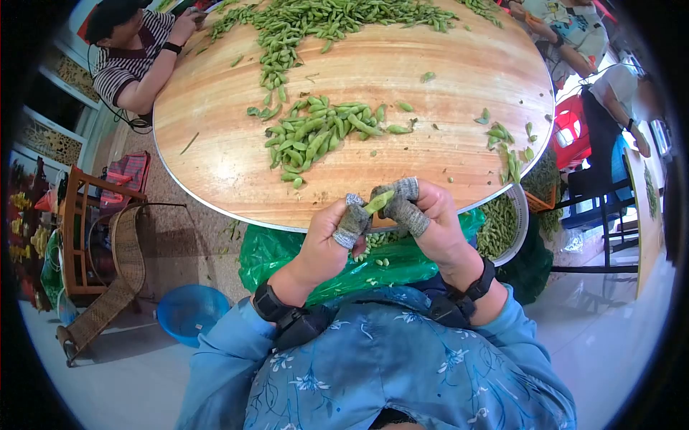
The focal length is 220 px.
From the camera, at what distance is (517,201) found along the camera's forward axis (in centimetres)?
76.8

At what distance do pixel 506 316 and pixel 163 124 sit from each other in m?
0.757

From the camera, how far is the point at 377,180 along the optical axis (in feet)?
0.967

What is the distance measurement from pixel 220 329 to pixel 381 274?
0.301m

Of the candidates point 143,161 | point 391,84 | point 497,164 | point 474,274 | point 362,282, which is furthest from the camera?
point 143,161

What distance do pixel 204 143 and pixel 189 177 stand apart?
69 mm

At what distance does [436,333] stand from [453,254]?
0.272ft

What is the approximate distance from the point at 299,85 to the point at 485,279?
0.407 meters

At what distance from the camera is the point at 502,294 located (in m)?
0.222

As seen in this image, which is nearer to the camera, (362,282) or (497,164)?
(497,164)

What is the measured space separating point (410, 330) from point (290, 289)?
0.437 feet

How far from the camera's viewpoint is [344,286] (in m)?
0.401

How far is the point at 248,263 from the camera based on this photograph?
47.9 centimetres

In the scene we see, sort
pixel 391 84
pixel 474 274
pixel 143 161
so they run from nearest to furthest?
pixel 474 274 → pixel 391 84 → pixel 143 161

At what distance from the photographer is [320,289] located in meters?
0.421

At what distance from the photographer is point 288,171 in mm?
308

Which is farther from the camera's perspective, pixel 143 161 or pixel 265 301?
pixel 143 161

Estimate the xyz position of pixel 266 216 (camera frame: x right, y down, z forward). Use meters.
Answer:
(-0.110, 0.008, 0.304)

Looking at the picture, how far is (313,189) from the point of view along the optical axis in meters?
0.302

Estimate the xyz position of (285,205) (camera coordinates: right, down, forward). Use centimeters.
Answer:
(-8.2, -0.8, 30.5)

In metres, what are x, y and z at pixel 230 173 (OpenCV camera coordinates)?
(-0.182, -0.061, 0.322)

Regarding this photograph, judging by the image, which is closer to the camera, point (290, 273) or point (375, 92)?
point (290, 273)

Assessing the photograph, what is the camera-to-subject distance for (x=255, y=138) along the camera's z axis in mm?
329
